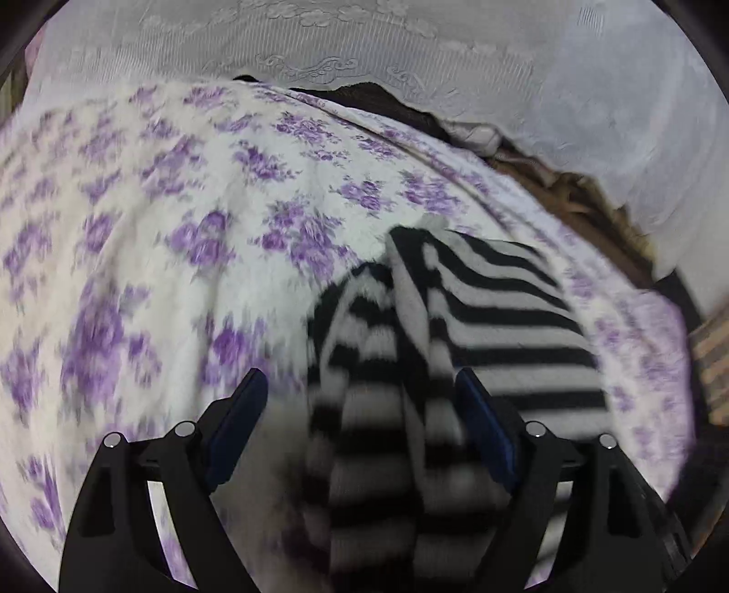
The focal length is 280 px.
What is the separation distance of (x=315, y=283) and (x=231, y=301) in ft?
0.170

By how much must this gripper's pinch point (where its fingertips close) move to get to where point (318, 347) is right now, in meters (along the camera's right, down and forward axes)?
(-0.021, -0.011, 0.009)

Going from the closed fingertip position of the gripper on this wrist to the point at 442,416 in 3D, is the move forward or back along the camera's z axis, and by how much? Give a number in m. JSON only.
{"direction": "back", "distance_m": 0.033}

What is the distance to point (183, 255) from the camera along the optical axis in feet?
0.456

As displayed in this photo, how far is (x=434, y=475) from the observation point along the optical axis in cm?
8.7

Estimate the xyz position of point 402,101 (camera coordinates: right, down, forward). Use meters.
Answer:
(0.073, -0.349, 0.400)

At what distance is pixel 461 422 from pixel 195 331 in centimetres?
12.9

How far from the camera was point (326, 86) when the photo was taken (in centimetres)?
38.5

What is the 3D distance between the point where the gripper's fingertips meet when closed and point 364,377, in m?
0.017

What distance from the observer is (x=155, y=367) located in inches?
4.09

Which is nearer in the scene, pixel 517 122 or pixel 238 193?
pixel 238 193

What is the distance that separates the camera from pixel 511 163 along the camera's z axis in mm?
433

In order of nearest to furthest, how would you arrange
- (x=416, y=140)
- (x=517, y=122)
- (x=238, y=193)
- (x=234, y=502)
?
(x=234, y=502) < (x=238, y=193) < (x=416, y=140) < (x=517, y=122)

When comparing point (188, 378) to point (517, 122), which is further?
point (517, 122)

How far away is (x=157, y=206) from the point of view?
147 mm

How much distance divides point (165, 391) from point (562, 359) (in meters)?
0.212

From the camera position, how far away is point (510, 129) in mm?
378

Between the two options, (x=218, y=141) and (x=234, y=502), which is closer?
(x=234, y=502)

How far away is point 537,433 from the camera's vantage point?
65mm

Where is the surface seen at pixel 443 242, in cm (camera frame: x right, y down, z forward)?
(5.0, -3.5, 16.2)

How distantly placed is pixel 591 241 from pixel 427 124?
1.454 feet

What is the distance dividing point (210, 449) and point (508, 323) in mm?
155

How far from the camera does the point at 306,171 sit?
0.232m

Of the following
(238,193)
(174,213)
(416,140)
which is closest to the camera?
(174,213)

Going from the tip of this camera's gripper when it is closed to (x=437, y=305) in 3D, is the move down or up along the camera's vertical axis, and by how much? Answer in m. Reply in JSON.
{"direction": "up", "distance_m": 0.032}

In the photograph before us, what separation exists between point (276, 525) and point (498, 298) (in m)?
0.170

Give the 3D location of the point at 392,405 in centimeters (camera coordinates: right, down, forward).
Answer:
(1.3, 4.2, 10.6)
